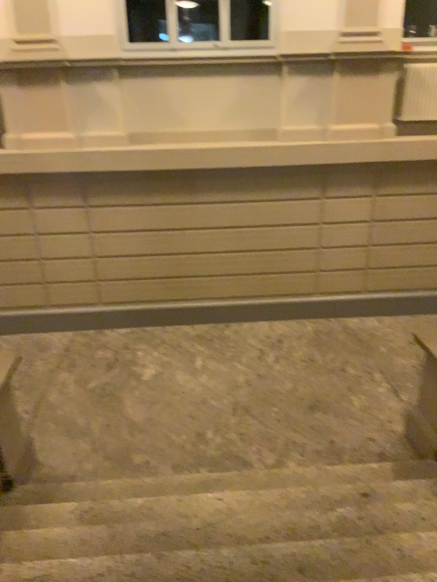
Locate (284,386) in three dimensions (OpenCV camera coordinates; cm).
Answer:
(68, 104, 492)

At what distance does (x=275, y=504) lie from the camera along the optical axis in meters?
3.08

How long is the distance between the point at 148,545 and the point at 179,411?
1.89m

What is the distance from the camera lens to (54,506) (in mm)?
3189

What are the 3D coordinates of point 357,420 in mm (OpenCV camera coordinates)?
(1268, 1235, 4375)

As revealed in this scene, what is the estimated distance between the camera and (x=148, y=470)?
12.3 feet

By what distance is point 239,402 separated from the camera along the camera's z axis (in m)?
4.70

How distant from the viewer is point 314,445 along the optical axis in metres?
4.05

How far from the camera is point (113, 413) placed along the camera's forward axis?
456 centimetres

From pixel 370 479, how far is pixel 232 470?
3.35ft

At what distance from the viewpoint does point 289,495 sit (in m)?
3.22

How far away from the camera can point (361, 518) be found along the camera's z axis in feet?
9.37

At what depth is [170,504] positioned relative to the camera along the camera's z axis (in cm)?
321

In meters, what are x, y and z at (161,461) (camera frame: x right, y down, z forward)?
(-0.45, 1.43, 3.89)
